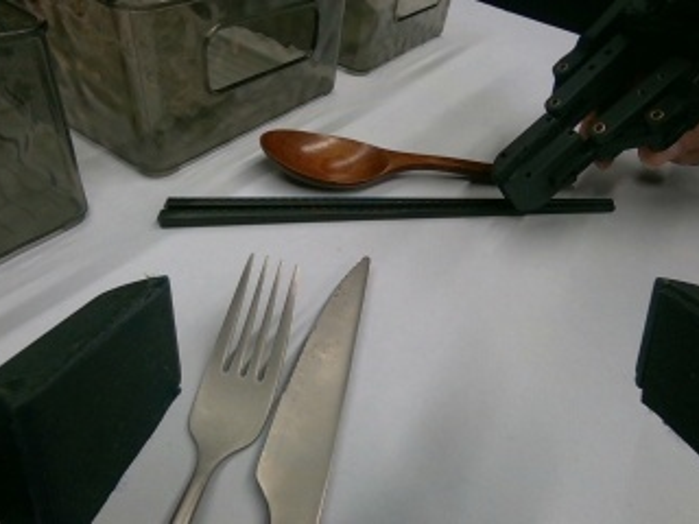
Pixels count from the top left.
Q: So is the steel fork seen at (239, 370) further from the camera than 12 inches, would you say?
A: No
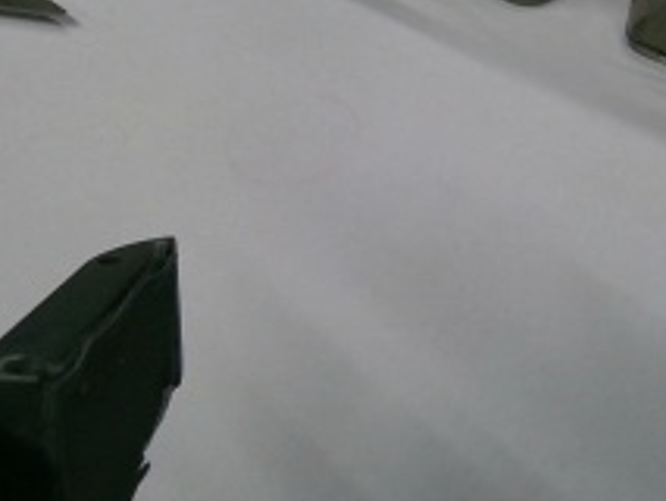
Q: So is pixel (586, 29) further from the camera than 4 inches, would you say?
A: Yes
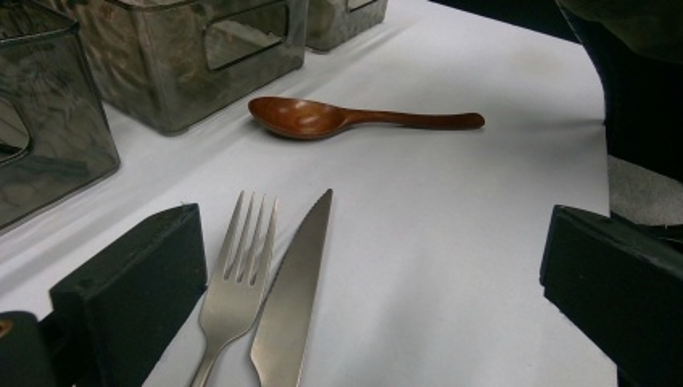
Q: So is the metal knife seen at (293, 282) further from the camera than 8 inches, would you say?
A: No
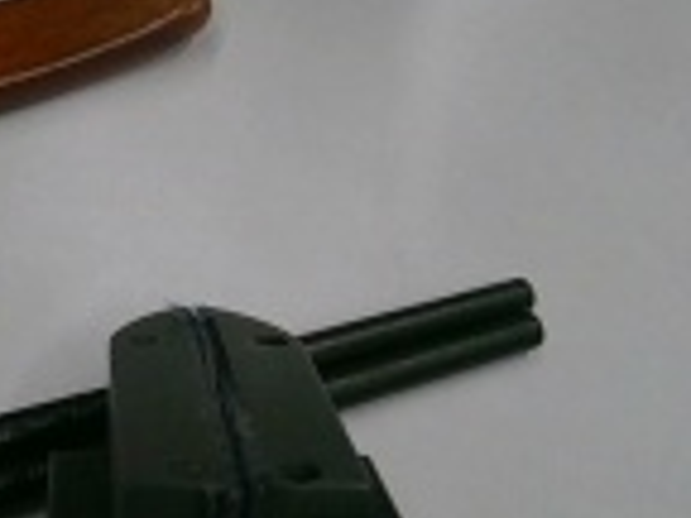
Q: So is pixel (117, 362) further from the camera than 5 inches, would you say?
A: No
